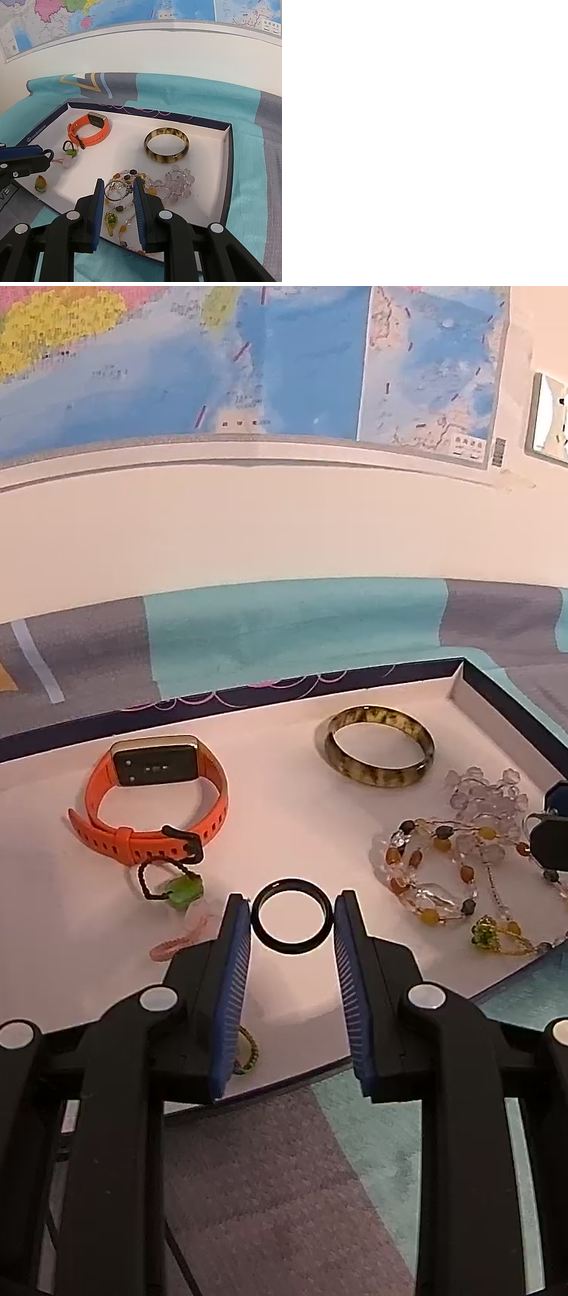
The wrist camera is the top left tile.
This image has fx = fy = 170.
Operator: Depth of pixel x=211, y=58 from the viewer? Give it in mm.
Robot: 270 millimeters.
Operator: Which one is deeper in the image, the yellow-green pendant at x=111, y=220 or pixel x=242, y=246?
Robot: The yellow-green pendant at x=111, y=220.
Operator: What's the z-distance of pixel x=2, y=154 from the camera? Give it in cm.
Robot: 13.4 centimeters.
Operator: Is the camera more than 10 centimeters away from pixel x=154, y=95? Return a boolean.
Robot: True
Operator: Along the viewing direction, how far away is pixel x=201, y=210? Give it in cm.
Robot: 15.9 centimeters.
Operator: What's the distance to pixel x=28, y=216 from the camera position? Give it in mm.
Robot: 163 millimeters.
